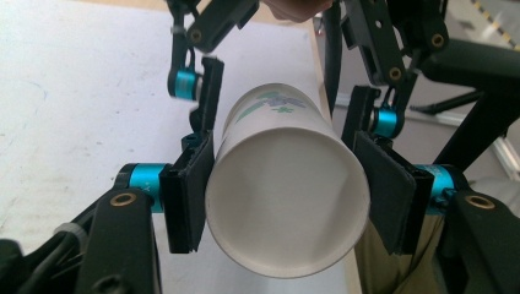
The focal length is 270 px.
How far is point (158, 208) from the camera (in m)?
0.081
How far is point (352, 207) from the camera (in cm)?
8.5
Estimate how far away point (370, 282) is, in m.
0.320
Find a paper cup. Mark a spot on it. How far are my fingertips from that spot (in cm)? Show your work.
Where the fingertips would meet: pixel (282, 164), depth: about 11.4 cm
Paper cup: pixel (287, 188), depth: about 8.4 cm
Ahead = object depth - fingertip depth = 8.4 - 11.4 = -3.0 cm
Right of the fingertips: about -0.1 cm
Down from the fingertips: about 0.6 cm
Distance = sqrt(ahead^2 + right^2 + down^2) = sqrt((-3.0)^2 + (-0.1)^2 + 0.6^2) = 3.1 cm
